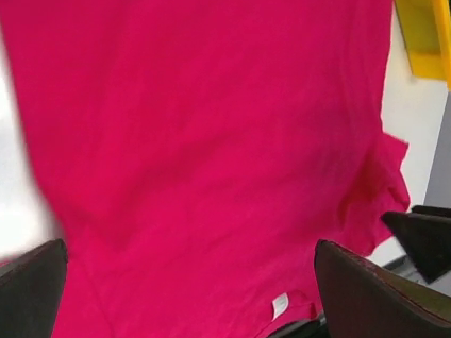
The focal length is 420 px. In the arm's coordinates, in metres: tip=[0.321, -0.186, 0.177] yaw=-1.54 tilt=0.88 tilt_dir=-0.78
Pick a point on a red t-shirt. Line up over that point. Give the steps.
Red t-shirt: at (202, 152)
Going straight down, the gripper lands at: (22, 169)
Gap right in the picture: about 0.147 m
Gap up in the picture: about -0.009 m, ignoring height (the point only appears above the landing spot because of the viewpoint)
Picture right, in the arm's axes = (cos(yaw), sin(yaw)) = (cos(-1.54), sin(-1.54)) = (0.031, -1.000)
Picture up, in the arm's axes = (-sin(yaw), cos(yaw)) = (1.000, 0.031)
Move = gap right * picture right + gap up * picture up = 0.147 * (0.031, -1.000) + (-0.009) * (1.000, 0.031) = (-0.004, -0.147) m
New position = tip + move = (0.321, -0.186) + (-0.004, -0.147) = (0.317, -0.333) m
Length of the move = sqrt((-0.004)^2 + (-0.147)^2) = 0.147 m
Lined up already (within 0.02 m)? 0.147 >= 0.02, so no
